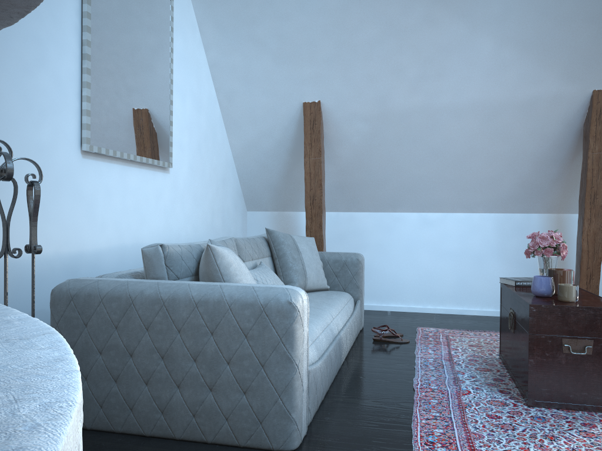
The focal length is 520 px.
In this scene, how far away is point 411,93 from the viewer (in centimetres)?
417

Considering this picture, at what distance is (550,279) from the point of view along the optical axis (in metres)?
2.68

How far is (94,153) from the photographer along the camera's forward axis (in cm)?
284

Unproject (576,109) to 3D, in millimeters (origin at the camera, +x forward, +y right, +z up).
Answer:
(4019, 2123, 895)

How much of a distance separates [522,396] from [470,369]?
500 millimetres

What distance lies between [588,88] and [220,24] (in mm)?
2841

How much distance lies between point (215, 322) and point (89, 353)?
57 centimetres

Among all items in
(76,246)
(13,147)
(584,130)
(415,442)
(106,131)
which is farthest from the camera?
(584,130)

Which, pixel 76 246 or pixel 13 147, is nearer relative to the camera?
pixel 13 147

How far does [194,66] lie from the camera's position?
160 inches

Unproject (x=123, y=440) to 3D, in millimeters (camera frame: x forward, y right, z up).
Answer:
(2060, -700, -849)

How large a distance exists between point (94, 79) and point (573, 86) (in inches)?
132

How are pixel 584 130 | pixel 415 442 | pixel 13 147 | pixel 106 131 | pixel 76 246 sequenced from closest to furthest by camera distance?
pixel 415 442 < pixel 13 147 < pixel 76 246 < pixel 106 131 < pixel 584 130

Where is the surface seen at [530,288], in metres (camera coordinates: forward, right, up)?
(3.05, 1.34, -0.37)

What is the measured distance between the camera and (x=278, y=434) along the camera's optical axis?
1.96 meters

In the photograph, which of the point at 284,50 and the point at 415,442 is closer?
the point at 415,442

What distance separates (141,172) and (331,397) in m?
1.82

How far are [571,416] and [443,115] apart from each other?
2.58m

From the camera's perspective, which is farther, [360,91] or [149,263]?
[360,91]

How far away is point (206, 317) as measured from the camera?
2015 millimetres

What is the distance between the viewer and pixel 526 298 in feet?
8.80

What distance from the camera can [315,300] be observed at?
3440 mm

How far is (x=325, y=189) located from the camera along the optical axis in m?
4.97
